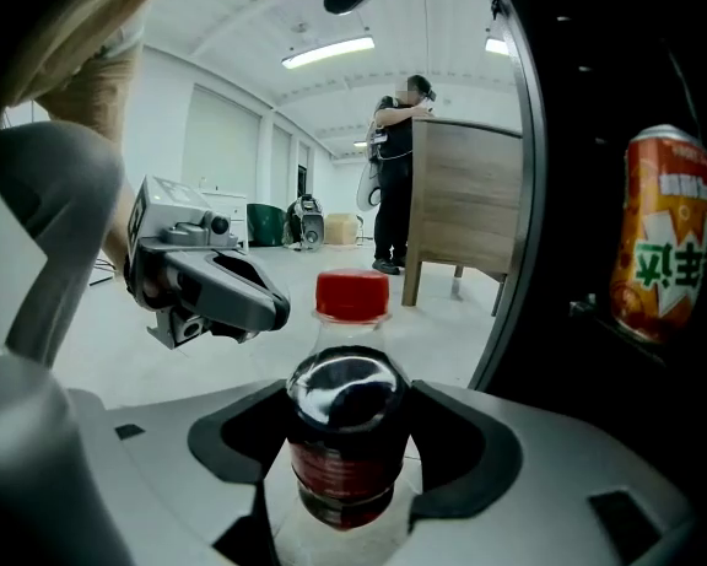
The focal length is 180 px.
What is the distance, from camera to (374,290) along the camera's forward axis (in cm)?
8.9

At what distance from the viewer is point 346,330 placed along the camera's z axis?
92 millimetres

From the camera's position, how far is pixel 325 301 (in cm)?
9.0

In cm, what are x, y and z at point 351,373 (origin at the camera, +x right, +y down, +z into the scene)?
(-0.1, 4.6, 8.7)

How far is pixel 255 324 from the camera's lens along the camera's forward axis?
0.312 feet

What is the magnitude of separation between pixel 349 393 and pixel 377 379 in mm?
16

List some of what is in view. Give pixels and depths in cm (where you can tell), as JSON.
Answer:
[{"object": "bottle", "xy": [344, 441], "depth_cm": 7.4}, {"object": "wooden counter", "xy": [464, 205]}]

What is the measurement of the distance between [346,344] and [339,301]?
0.023 metres

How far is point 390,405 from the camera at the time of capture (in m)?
0.082

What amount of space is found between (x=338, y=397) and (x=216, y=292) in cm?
8.4

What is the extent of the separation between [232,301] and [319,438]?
8.5 cm

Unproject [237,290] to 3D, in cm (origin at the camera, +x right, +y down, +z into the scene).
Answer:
(-6.2, 0.3, 8.9)

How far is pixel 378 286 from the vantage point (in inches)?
3.51

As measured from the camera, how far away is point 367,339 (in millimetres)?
93

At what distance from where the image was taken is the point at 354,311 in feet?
0.288
